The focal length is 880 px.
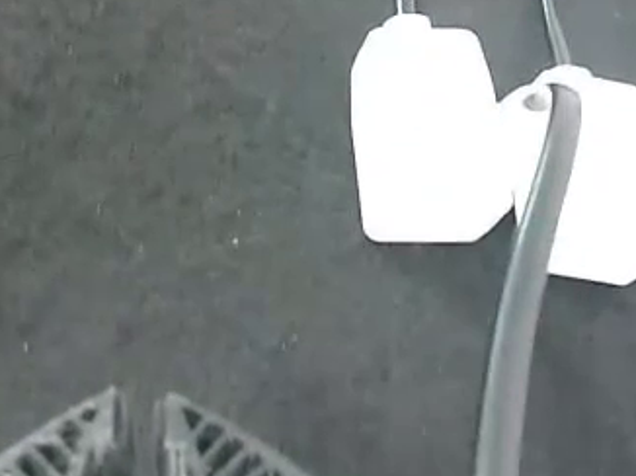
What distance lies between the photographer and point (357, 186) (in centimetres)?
22.6

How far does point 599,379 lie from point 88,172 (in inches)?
5.24

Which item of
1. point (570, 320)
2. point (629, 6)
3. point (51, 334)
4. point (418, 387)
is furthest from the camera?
point (629, 6)

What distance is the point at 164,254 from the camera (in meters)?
0.204

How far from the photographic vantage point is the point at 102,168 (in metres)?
0.208

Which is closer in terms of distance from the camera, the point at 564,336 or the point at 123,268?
the point at 123,268

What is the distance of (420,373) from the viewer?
21.2cm

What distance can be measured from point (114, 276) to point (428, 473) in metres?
0.084

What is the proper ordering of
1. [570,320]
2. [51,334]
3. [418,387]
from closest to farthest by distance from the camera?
[51,334], [418,387], [570,320]

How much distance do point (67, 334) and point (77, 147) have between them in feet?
0.153

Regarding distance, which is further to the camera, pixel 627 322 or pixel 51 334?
pixel 627 322

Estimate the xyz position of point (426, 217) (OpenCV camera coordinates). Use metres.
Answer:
(0.026, -0.005, 0.220)

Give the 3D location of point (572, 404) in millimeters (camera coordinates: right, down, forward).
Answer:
(60, 40, 222)

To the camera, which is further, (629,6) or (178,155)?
(629,6)

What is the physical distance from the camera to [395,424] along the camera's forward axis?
205mm

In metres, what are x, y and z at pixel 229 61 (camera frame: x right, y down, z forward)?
(-0.023, -0.046, 0.229)

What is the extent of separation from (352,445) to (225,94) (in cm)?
9.2

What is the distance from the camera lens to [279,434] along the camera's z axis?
19.7cm

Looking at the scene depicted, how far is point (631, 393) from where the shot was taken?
0.227 m

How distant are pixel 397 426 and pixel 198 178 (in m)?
0.075

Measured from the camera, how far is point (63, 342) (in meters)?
0.190

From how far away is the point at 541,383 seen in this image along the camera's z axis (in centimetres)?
22.2

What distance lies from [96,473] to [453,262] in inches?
5.16
